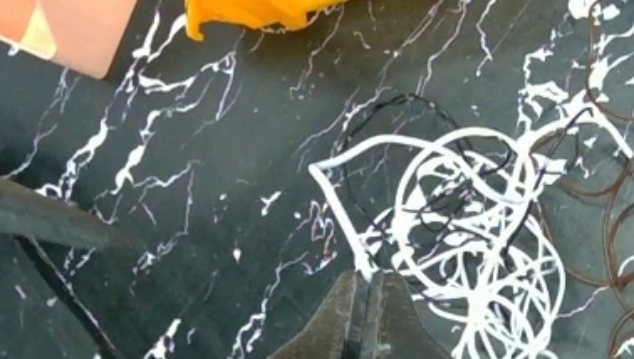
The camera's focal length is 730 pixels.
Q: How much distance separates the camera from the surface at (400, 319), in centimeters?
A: roughly 11 centimeters
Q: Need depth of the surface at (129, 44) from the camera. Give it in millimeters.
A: roughly 478 millimeters
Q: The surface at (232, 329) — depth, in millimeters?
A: roughly 408 millimeters
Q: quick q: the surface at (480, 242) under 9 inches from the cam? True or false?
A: false
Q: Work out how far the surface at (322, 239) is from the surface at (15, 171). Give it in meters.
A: roughly 0.24 meters
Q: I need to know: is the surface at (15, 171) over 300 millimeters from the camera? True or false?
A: true
